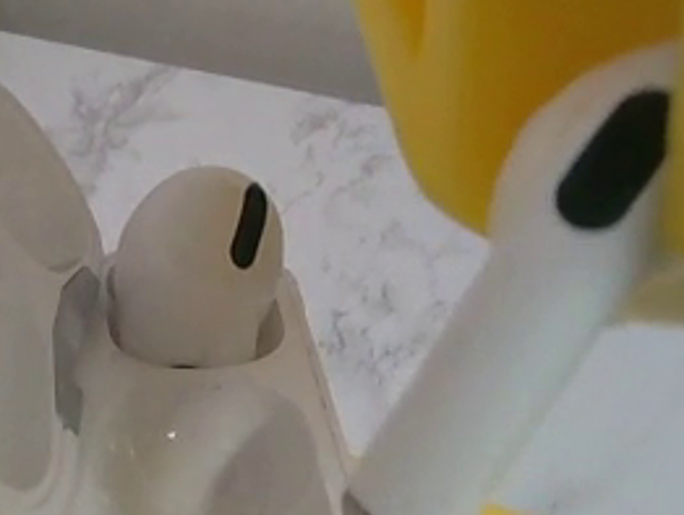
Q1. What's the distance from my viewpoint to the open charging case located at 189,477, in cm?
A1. 6.5 cm

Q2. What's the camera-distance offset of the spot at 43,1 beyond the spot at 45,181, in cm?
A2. 70.5 cm

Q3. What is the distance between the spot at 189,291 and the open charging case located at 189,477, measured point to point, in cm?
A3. 2.5 cm

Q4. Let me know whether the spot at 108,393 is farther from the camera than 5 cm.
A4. yes

